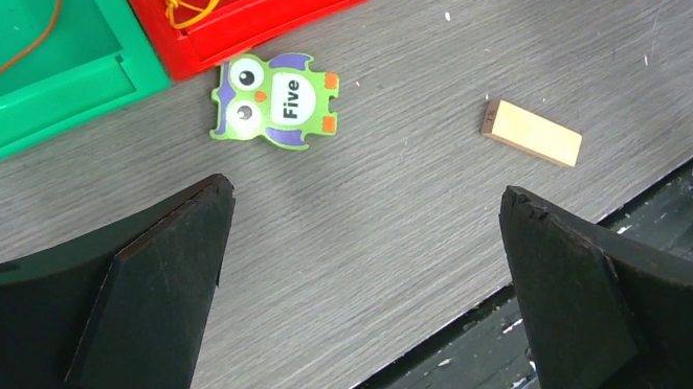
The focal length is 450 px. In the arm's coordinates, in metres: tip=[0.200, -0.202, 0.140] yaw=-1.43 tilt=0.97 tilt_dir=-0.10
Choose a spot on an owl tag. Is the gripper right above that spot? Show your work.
Owl tag: pixel (271, 96)
Where the gripper would land: (294, 181)
Error right in the image ≈ -0.017 m
Error up in the image ≈ 0.047 m
Image right, in the arm's axes = (cos(yaw), sin(yaw)) = (cos(-1.43), sin(-1.43)) = (0.140, -0.990)
Image up, in the arm's axes = (-sin(yaw), cos(yaw)) = (0.990, 0.140)
Move = error right × image right + error up × image up = -0.017 × (0.140, -0.990) + 0.047 × (0.990, 0.140) = (0.044, 0.023) m
Target = tip + move = (0.200, -0.202) + (0.044, 0.023) = (0.244, -0.179) m
Length of the move = √(0.044² + 0.023²) = 0.050 m
Lined up (within 0.02 m)? 0.050 ≥ 0.02, so no
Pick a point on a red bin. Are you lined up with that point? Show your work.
Red bin: pixel (255, 15)
Where the gripper would land: (294, 181)
Error right in the image ≈ -0.029 m
Error up in the image ≈ 0.083 m
Image right, in the arm's axes = (cos(yaw), sin(yaw)) = (cos(-1.43), sin(-1.43)) = (0.140, -0.990)
Image up, in the arm's axes = (-sin(yaw), cos(yaw)) = (0.990, 0.140)
Move = error right × image right + error up × image up = -0.029 × (0.140, -0.990) + 0.083 × (0.990, 0.140) = (0.078, 0.040) m
Target = tip + move = (0.200, -0.202) + (0.078, 0.040) = (0.278, -0.162) m
Length of the move = √(0.078² + 0.040²) = 0.088 m
Lined up (within 0.02 m)? 0.088 ≥ 0.02, so no
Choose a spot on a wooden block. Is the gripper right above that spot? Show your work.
Wooden block: pixel (514, 127)
Where the gripper would land: (294, 181)
Error right in the image ≈ 0.146 m
Error up in the image ≈ 0.036 m
Image right, in the arm's axes = (cos(yaw), sin(yaw)) = (cos(-1.43), sin(-1.43)) = (0.140, -0.990)
Image up, in the arm's axes = (-sin(yaw), cos(yaw)) = (0.990, 0.140)
Move = error right × image right + error up × image up = 0.146 × (0.140, -0.990) + 0.036 × (0.990, 0.140) = (0.056, -0.140) m
Target = tip + move = (0.200, -0.202) + (0.056, -0.140) = (0.256, -0.342) m
Length of the move = √(0.056² + (-0.140)²) = 0.151 m
Lined up (within 0.02 m)? 0.151 ≥ 0.02, so no
